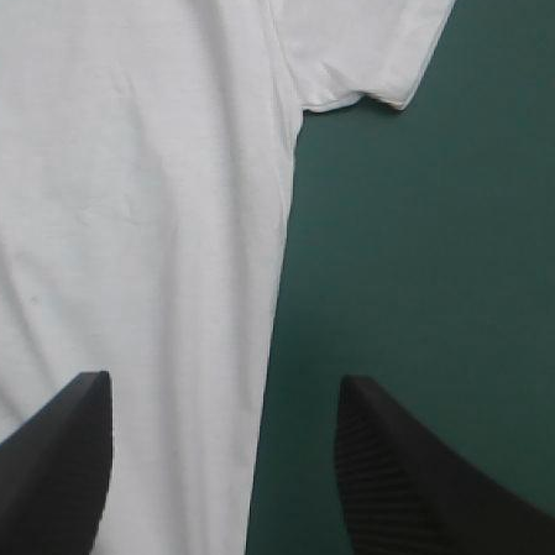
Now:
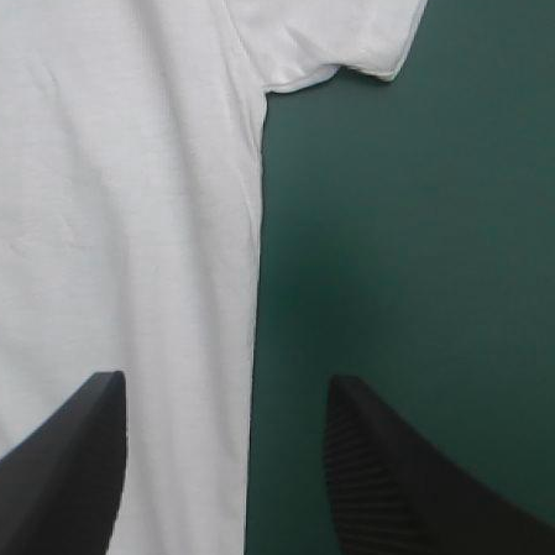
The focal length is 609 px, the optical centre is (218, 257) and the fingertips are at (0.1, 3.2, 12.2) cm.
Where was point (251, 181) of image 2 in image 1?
[286, 176]
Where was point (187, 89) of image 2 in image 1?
[241, 100]
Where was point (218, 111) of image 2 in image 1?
[264, 119]
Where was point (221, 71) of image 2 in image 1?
[270, 89]
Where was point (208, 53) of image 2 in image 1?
[261, 75]
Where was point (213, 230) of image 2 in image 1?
[251, 213]
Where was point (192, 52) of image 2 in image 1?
[248, 72]
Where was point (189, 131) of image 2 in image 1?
[239, 132]
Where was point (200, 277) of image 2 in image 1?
[236, 253]
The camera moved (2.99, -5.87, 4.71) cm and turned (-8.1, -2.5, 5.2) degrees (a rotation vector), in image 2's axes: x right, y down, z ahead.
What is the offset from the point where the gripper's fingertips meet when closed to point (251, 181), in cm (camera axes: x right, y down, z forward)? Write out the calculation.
In image 1: (286, 176)
Lens distortion: small
Corrected for the turn = (286, 176) rotated by (8.1, 2.5, -5.2) degrees = (304, 78)
Disparity in y = 78 - 181 = -103 px
Pixels from centre = 78 - 257 = -179 px
Depth = (focal length * move down - pixels from centre * move ahead) / disparity = (609 * (-5.87) - (-179) * 4.71) / (-103) = (-3574.83 - (-843.09)) / (-103) = -2731.74 / (-103) = 26.5 cm
Right of the camera = (x - centre x) * depth / focal length = (251 - 218) * 26.5 / 609 = 1.4 cm
Down from the camera = (y - centre y) * depth / focal length = (181 - 257) * 26.5 / 609 = -3.3 cm
Offset = (right, down, depth) - fingertips = (1.4, -3.3, 26.5) - (0.1, 3.2, 12.2) = (1.3, -6.5, 14.3) cm
Between the fingers? no
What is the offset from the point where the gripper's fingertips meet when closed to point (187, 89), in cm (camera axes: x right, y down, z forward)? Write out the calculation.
In image 1: (241, 100)
Lens distortion: small
Corrected for the turn = (241, 100) rotated by (8.1, 2.5, -5.2) degrees = (250, 1)
Disparity in y = 1 - 89 = -88 px
Pixels from centre = 1 - 257 = -256 px
Depth = (focal length * move down - pixels from centre * move ahead) / disparity = (609 * (-5.87) - (-256) * 4.71) / (-88) = (-3574.83 - (-1205.76)) / (-88) = -2369.07 / (-88) = 26.9 cm
Right of the camera = (x - centre x) * depth / focal length = (187 - 218) * 26.9 / 609 = -1.4 cm
Down from the camera = (y - centre y) * depth / focal length = (89 - 257) * 26.9 / 609 = -7.4 cm
Offset = (right, down, depth) - fingertips = (-1.4, -7.4, 26.9) - (0.1, 3.2, 12.2) = (-1.5, -10.6, 14.7) cm
Between the fingers? no
